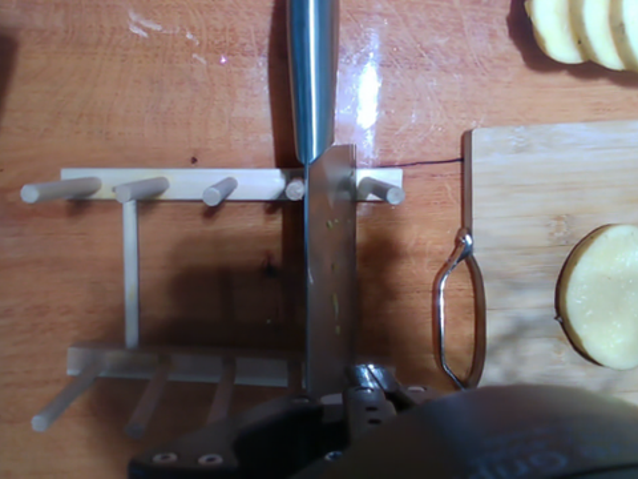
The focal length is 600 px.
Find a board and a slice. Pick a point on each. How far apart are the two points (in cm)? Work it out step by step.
Board: pixel (562, 178), depth ≈ 36.2 cm
Slice: pixel (616, 285), depth ≈ 35.5 cm
Offset across the image ≈ 6.9 cm
Depth offset = 36.2 - 35.5 = 0.7 cm
Straight-line distance = sqrt(offset across the image^2 + depth offset^2) = sqrt(6.9^2 + 0.7^2) = 6.9 cm
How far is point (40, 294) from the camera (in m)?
0.402
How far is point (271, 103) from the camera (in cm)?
38.0
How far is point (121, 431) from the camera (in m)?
0.411
